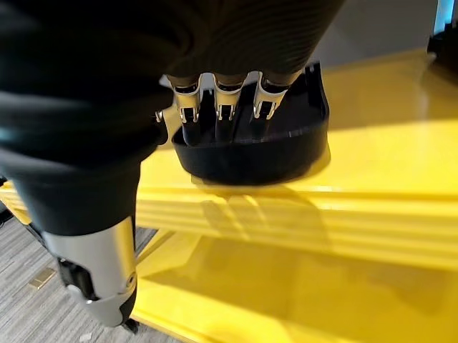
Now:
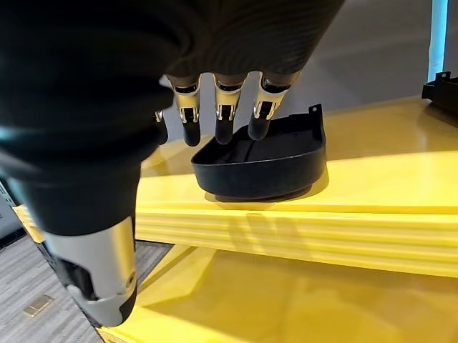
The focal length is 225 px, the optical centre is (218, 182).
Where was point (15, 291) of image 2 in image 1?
[18, 266]
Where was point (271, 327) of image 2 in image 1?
[264, 293]
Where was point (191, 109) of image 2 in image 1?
on the gripper
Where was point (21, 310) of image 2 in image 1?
[27, 283]
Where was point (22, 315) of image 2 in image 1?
[28, 288]
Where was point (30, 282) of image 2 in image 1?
[32, 256]
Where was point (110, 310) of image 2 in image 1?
on the gripper
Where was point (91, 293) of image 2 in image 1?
on the gripper
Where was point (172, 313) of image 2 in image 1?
[170, 283]
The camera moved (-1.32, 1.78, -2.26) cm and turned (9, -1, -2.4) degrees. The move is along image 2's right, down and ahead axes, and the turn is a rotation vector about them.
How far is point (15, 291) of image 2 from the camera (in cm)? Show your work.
Match in image 1: (18, 266)
Lens distortion: small
With the camera's turn undone = (18, 266) rotated by (-9, 1, 2.4) degrees = (7, 298)
Disparity in x = 7 - 15 = -8 px, too small to triangulate
Estimated depth ~ 116.1 cm
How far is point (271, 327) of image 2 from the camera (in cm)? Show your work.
Match in image 1: (264, 293)
Lens distortion: small
With the camera's turn undone = (264, 293) rotated by (-9, 1, 2.4) degrees = (267, 344)
Disparity in y = 344 - 327 = 17 px
Pixels from centre = 344 - 182 = 162 px
Depth = (focal length * move down - pixels from centre * move ahead) / disparity = (225 * 1.78 - 162 * (-2.26)) / 17 = (400.5 - (-366.12)) / 17 = 766.62 / 17 = 45.1 cm
